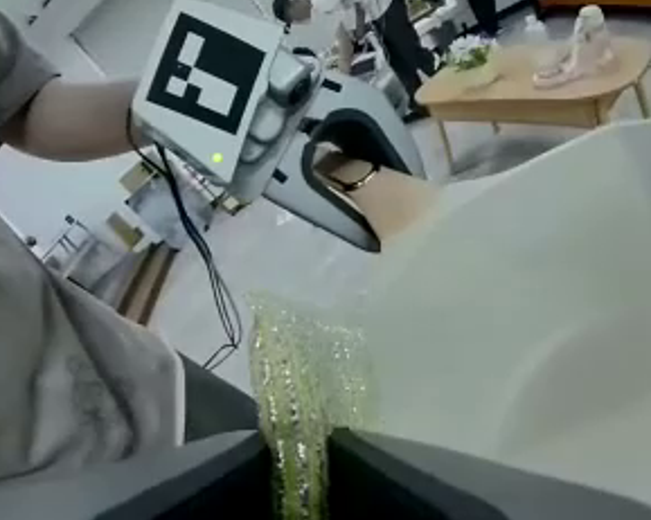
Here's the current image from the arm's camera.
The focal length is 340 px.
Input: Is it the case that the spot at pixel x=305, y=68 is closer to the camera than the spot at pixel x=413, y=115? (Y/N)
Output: Y
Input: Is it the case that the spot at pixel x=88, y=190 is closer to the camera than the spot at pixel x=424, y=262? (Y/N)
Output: N
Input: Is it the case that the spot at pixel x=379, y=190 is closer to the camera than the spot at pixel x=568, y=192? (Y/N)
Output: N
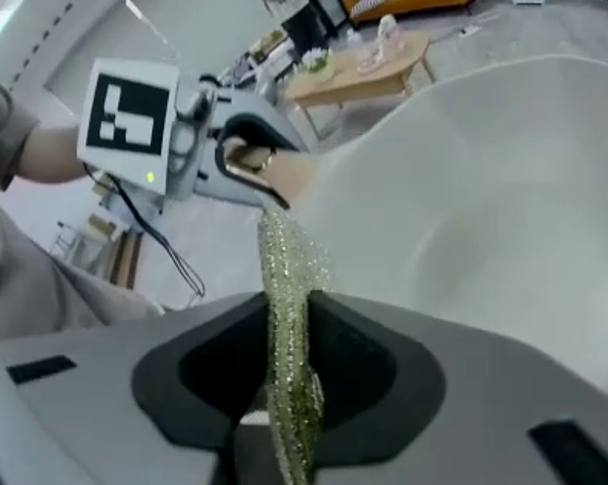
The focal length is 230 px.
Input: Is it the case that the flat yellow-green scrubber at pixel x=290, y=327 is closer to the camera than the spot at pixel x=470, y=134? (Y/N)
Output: Y
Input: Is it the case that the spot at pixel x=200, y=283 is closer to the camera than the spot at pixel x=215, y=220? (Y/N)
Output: Y
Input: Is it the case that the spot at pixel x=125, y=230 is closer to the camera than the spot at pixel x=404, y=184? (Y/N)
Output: N
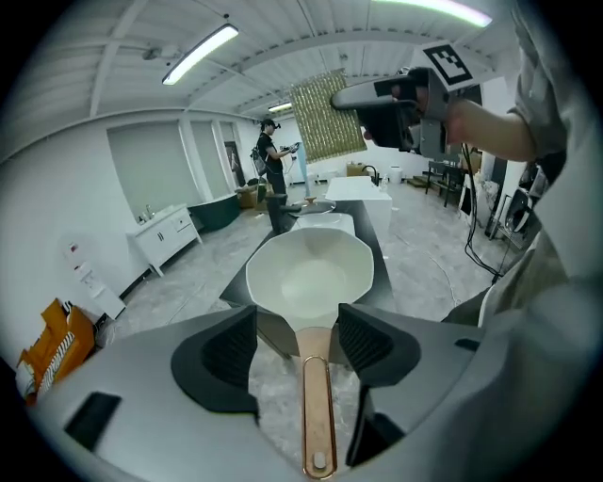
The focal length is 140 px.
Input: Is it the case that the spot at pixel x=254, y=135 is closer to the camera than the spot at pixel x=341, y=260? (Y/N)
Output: N
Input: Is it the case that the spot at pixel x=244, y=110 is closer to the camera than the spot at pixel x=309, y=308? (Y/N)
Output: N
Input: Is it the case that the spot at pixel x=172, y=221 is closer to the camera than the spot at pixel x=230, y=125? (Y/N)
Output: Y
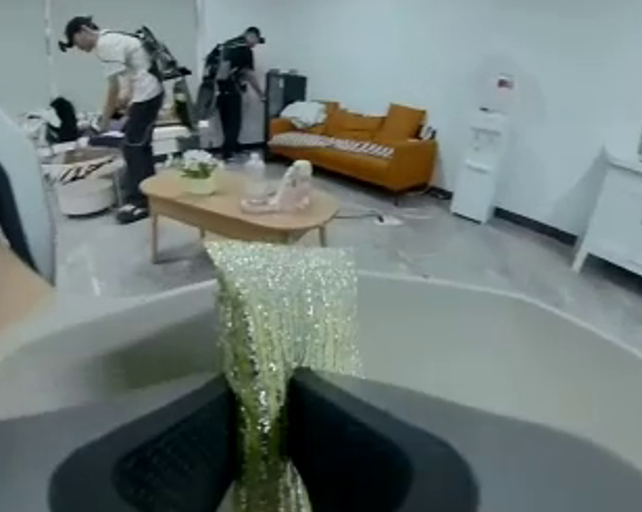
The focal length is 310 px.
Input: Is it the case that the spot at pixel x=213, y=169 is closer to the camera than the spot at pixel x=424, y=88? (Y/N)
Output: Y
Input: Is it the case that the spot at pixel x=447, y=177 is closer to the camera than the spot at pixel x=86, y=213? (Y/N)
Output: N
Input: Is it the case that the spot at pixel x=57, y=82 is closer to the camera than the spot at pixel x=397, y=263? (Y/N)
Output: N
